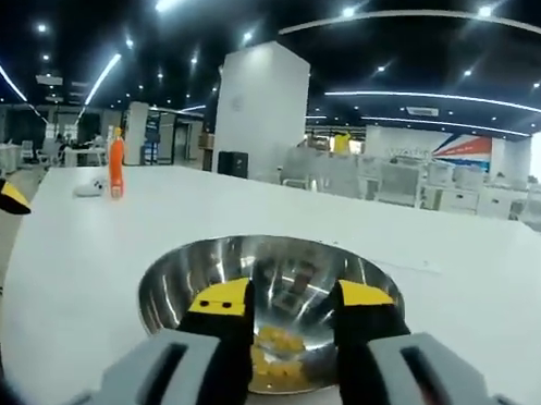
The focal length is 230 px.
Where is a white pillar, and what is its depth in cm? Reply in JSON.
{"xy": [262, 102], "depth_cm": 304.3}
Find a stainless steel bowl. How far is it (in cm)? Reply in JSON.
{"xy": [294, 273], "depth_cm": 21.1}
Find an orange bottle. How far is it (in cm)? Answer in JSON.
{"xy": [117, 146], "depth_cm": 58.6}
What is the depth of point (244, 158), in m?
2.991
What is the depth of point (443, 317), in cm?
21.2
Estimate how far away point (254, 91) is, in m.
3.115
